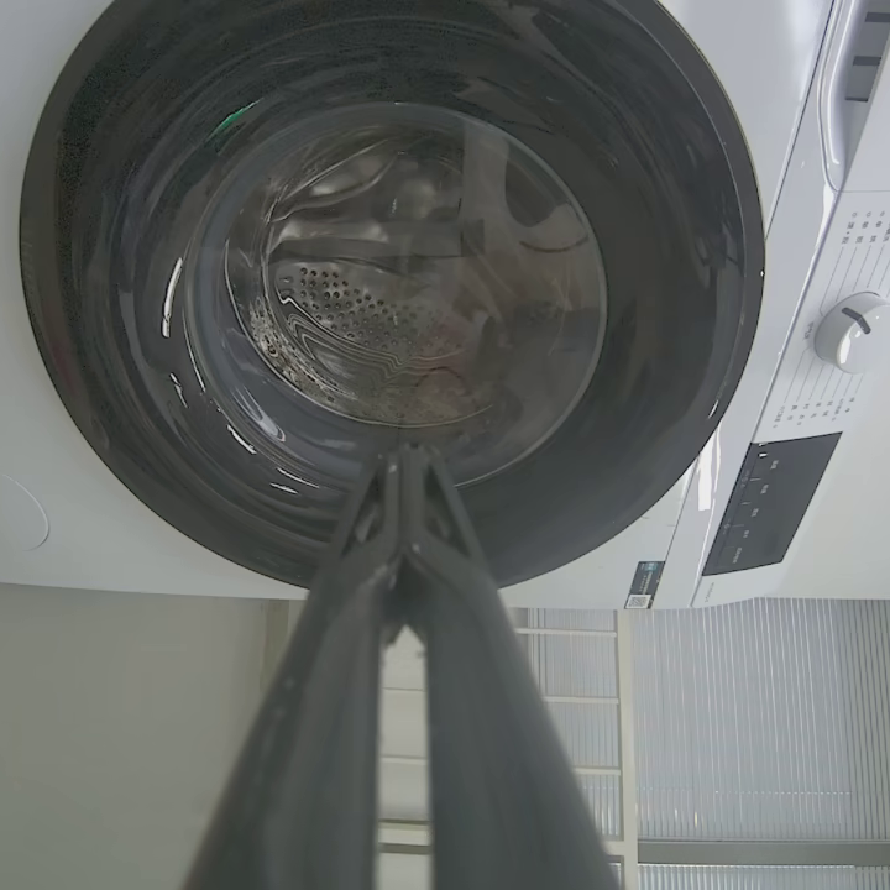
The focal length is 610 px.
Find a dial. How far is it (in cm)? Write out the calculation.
Location: (859, 329)
Edges: (835, 365), (880, 297)
Apparent size = sqrt((880 - 835)**2 + (365 - 297)**2) = 82 px
Physical size ~ 5.7 cm
Distance = focal length * physical size / apparent size = 610 * 5.7 / 82 = 42.4 cm
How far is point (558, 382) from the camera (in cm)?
48.0
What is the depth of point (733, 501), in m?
0.54
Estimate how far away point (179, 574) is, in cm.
60.1
